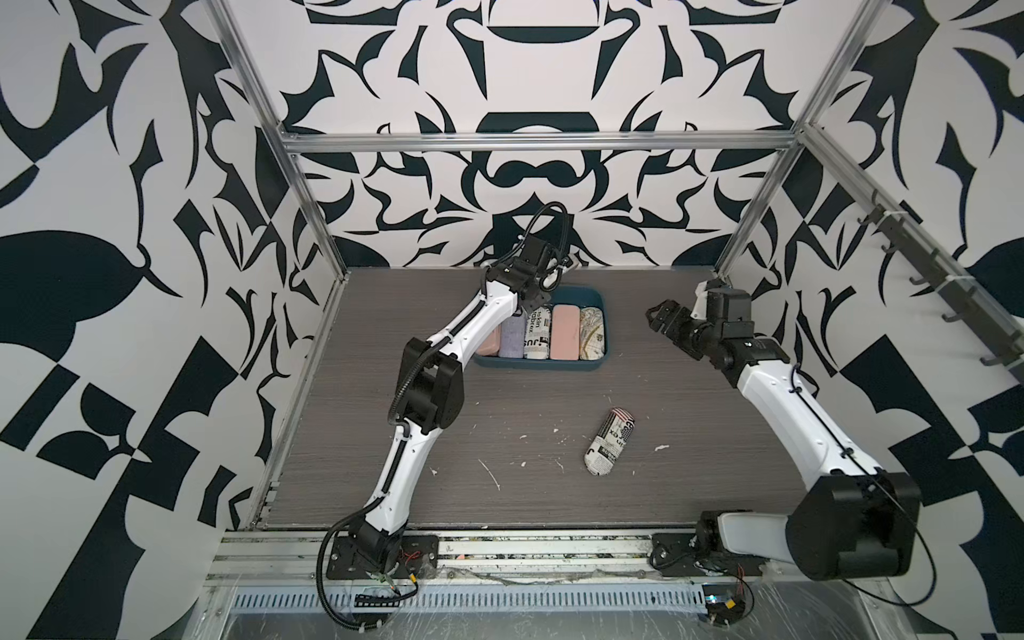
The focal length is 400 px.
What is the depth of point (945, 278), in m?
0.60
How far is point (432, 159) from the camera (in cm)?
99.7
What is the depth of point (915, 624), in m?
0.70
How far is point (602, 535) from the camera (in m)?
0.79
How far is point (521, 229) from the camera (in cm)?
116.7
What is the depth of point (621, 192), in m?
1.08
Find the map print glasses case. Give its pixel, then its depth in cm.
(592, 322), 101.5 cm
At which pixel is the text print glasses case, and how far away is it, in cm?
(536, 339), 98.4 cm
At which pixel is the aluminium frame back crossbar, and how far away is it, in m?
(289, 141), 0.931 m
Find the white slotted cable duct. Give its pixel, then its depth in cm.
(512, 598), 71.8 cm
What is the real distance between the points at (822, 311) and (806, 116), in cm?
43.5
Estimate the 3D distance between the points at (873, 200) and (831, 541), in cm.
58.9
